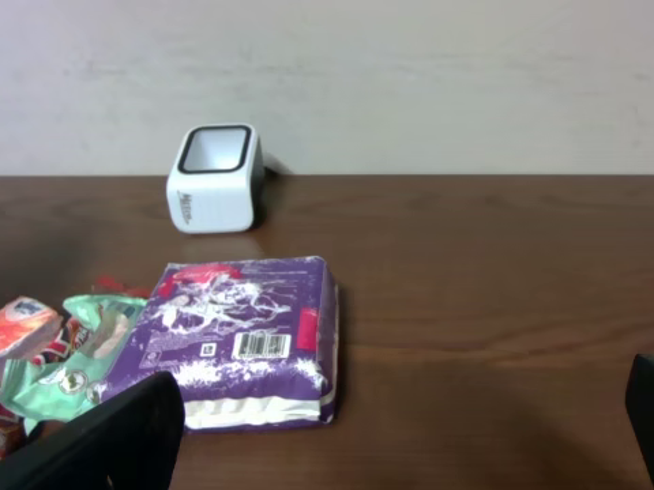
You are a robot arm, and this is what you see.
> Reading the image from its left edge, does the green packet near (48,392) come later than the barcode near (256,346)?
(A) no
(B) yes
A
> If a person has spotted the green packet near (48,392), is looking rightward in the picture the right advice for finding the purple liner pack?
(A) no
(B) yes
B
> Viewing the camera frame correctly, on which side of the gripper is the barcode, right or left?
(A) right
(B) left
B
> Without any mirroring error, which side of the gripper does the purple liner pack show up on in the camera image, left or right?
(A) right
(B) left
B
